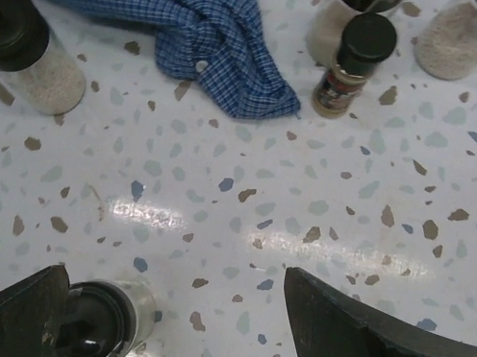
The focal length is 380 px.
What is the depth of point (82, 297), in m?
0.251
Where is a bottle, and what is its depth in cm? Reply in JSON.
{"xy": [369, 35], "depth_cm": 27.5}
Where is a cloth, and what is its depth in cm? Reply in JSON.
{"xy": [207, 22], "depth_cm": 34.0}
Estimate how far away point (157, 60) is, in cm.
38.3
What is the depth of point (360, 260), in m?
0.351
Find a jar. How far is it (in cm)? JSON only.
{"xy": [457, 41], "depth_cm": 33.0}
